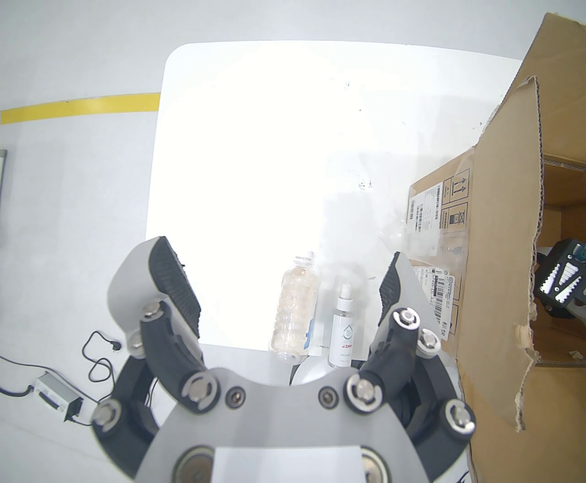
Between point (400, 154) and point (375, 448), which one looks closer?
point (375, 448)

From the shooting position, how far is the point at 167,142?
423 mm

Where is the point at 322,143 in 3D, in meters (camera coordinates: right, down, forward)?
(0.069, -0.185, 0.400)

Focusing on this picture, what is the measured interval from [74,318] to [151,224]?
28.6 cm

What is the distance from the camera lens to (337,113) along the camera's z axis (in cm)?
39.9

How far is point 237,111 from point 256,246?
263mm

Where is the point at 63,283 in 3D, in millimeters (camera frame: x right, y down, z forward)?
(-493, 88, 456)

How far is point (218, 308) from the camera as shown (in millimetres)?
409

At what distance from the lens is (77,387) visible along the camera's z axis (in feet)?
1.464

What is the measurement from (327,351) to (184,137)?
0.486 meters

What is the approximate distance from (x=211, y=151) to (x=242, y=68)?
0.581 ft

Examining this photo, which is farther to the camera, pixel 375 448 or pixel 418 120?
pixel 418 120

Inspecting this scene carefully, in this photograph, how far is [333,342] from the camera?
1.180 feet

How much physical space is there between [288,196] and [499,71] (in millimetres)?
480

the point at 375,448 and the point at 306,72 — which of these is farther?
the point at 306,72

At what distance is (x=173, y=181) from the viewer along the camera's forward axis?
0.420 metres

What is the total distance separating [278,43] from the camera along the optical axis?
413mm

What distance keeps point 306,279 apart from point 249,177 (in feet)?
0.705

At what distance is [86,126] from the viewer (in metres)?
0.461

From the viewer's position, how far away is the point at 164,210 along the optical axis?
1.381 feet

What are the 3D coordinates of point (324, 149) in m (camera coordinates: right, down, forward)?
(0.072, -0.174, 0.400)
